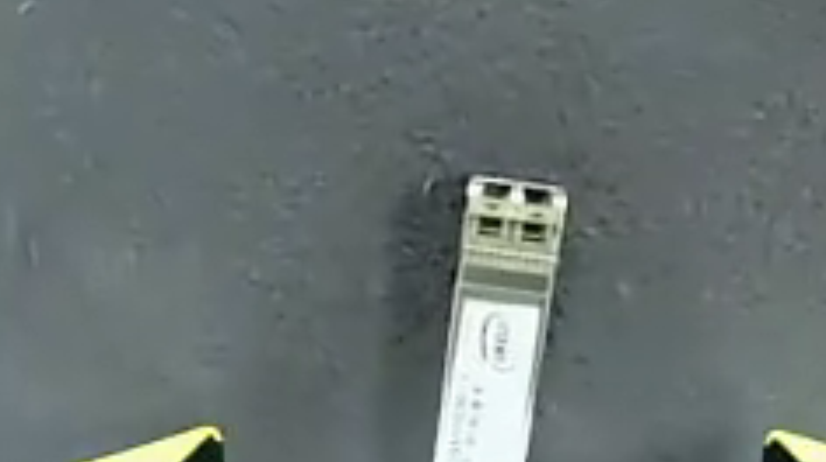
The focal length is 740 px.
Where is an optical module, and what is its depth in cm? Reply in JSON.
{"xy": [491, 362], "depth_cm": 10.3}
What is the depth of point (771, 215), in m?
0.111
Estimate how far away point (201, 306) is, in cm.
11.2
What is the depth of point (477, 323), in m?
0.104
